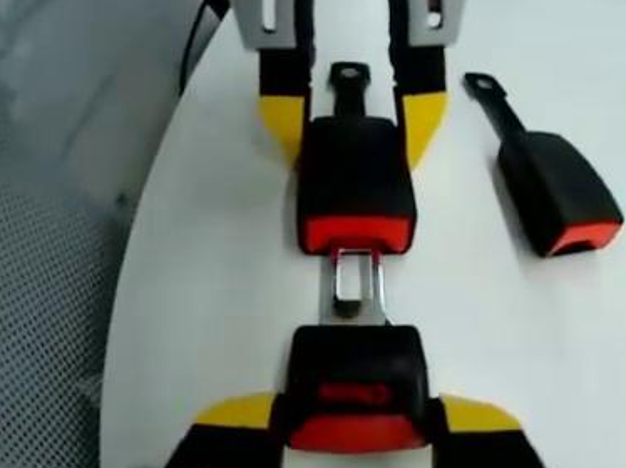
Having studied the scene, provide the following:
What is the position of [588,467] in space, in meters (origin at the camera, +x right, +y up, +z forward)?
(0.120, -0.105, 0.095)

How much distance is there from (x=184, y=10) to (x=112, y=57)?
12.0 cm

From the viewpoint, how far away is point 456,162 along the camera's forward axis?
18.7cm

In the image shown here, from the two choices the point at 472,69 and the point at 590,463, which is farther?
the point at 472,69

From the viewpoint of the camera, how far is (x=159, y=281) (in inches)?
6.30

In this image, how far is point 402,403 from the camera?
0.335 ft

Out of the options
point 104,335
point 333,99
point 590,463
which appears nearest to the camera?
point 590,463

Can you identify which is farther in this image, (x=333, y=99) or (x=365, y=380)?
(x=333, y=99)

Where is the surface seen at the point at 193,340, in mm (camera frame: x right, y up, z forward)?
(-53, -46, 144)

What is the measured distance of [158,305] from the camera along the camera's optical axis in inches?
6.05

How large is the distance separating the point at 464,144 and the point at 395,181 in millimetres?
79

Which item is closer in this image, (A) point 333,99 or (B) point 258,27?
(B) point 258,27

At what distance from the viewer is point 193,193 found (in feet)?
0.615

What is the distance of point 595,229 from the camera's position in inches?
5.11

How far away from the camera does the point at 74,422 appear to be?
12.9cm

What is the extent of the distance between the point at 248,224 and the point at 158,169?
0.253ft

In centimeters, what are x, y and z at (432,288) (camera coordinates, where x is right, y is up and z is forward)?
(5.3, -2.4, 14.9)

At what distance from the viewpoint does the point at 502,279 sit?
14.8 centimetres

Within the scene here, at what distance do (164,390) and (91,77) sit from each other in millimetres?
191

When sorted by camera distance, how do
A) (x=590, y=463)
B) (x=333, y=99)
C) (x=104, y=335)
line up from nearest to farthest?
1. (x=590, y=463)
2. (x=104, y=335)
3. (x=333, y=99)

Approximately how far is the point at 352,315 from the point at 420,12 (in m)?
0.128

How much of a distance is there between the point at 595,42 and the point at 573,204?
15.28 inches

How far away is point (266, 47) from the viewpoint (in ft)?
0.451
